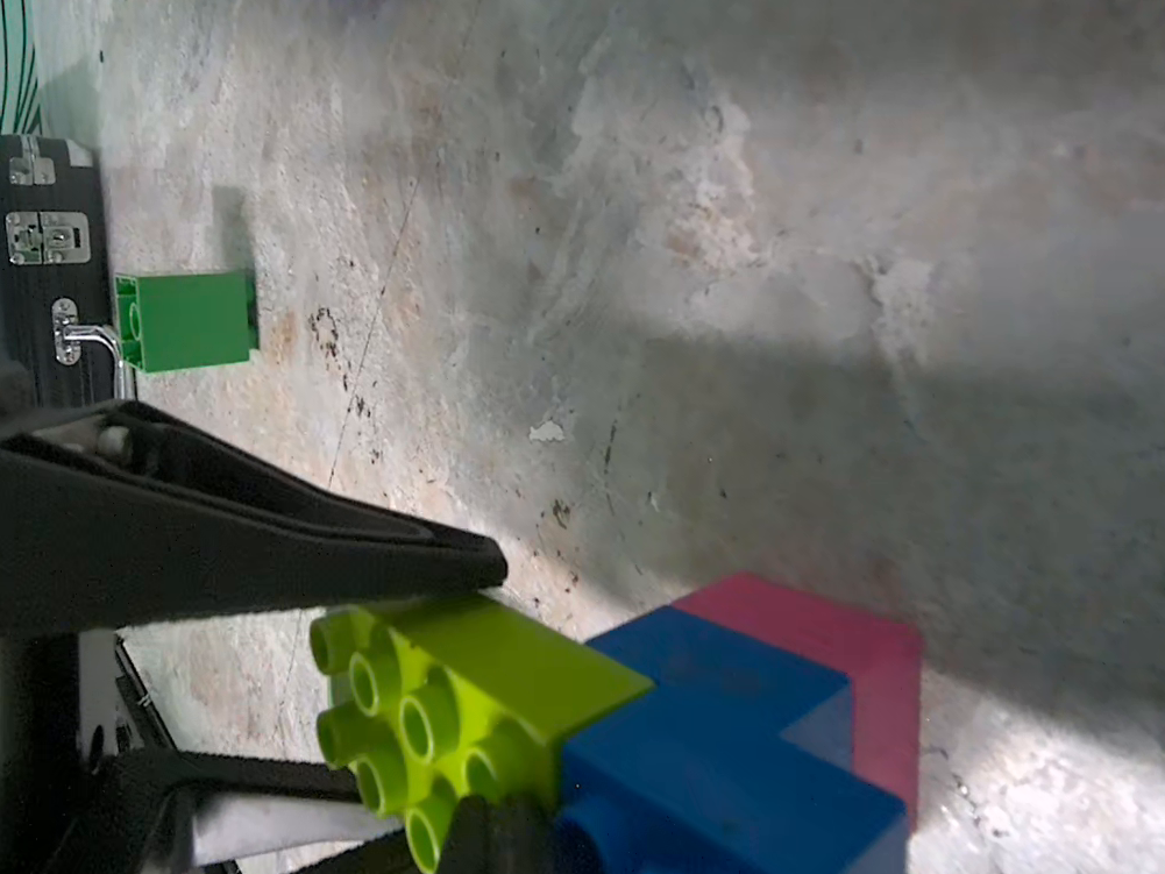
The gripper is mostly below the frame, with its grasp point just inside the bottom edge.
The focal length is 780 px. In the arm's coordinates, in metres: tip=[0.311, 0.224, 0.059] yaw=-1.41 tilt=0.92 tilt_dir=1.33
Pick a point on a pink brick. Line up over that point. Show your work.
Pink brick: at (818, 641)
Going straight down, the gripper lands at: (769, 672)
Gap right in the image ≈ 0.014 m
Gap up in the image ≈ 0.014 m
Image right, in the arm's axes = (cos(yaw), sin(yaw)) = (cos(-1.41), sin(-1.41)) = (0.160, -0.987)
Image up, in the arm's axes = (-sin(yaw), cos(yaw)) = (0.987, 0.160)
Move = gap right × image right + gap up × image up = 0.014 × (0.160, -0.987) + 0.014 × (0.987, 0.160) = (0.016, -0.012) m
Goal = tip + move = (0.311, 0.224) + (0.016, -0.012) = (0.327, 0.212) m
Length of the move = √(0.016² + (-0.012)²) = 0.02000 m
Lined up before the move (within 0.02 m)? 0.02000 ≥ 0.02, so no
